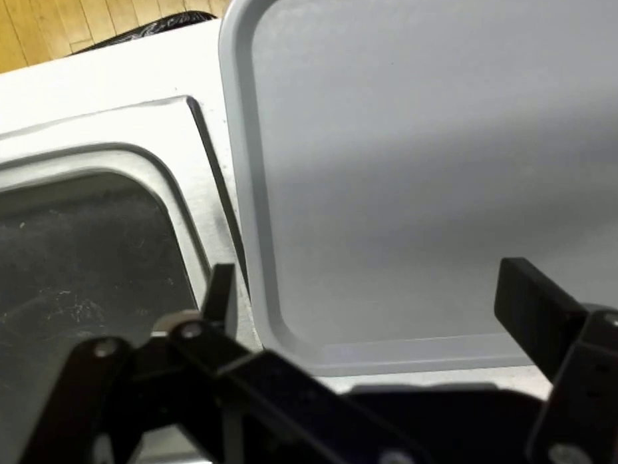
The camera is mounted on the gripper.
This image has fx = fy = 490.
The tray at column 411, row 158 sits 13.8 inches from the camera.
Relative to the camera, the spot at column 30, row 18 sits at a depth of 44.2 inches.
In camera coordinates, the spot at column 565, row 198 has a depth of 14.3 inches.
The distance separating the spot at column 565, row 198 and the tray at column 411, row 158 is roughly 4.5 inches.
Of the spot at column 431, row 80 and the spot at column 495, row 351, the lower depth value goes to the spot at column 431, row 80.
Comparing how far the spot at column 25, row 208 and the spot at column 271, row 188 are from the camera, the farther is the spot at column 25, row 208.
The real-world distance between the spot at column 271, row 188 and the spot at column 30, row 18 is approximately 43.8 inches.
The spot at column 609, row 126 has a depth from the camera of 13.6 inches.
